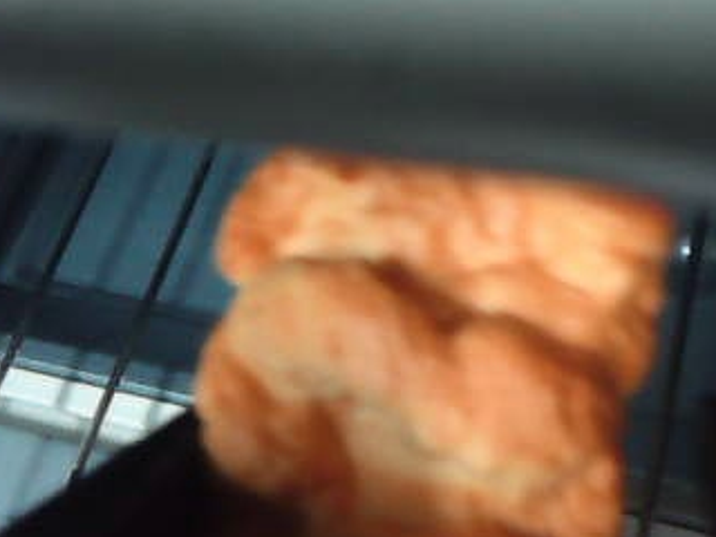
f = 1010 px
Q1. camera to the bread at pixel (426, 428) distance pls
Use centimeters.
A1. Roughly 10.2 centimetres from the viewpoint.

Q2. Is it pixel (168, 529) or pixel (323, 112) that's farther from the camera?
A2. Pixel (168, 529) is more distant.

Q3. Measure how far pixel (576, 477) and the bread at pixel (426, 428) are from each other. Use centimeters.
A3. That's roughly 1.6 centimetres.

